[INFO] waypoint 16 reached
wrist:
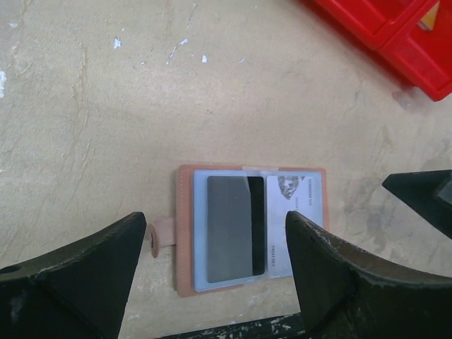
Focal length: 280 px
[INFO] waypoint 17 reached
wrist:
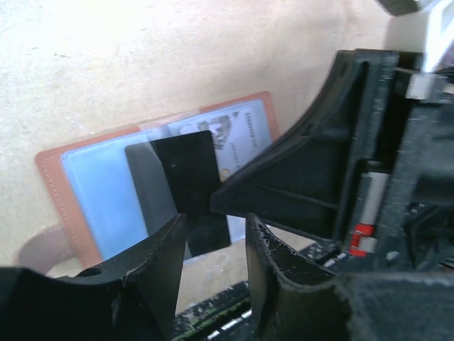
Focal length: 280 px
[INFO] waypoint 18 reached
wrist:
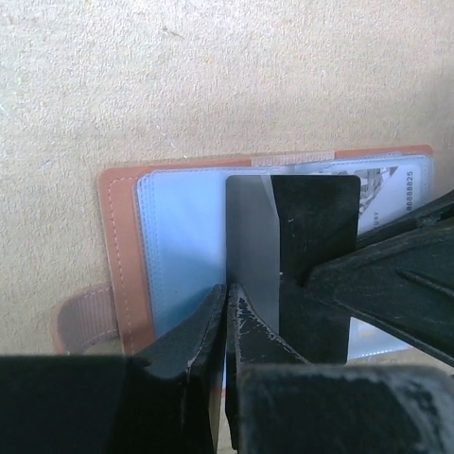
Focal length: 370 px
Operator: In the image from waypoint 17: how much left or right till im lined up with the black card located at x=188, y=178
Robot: 2 centimetres left
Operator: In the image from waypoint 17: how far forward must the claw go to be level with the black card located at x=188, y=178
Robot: 4 centimetres
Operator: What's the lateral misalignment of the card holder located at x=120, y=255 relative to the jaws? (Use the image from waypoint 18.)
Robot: 4 centimetres left
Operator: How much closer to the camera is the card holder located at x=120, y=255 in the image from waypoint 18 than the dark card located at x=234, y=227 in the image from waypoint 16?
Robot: 9 centimetres
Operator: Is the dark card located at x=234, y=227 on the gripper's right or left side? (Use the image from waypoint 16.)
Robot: Right
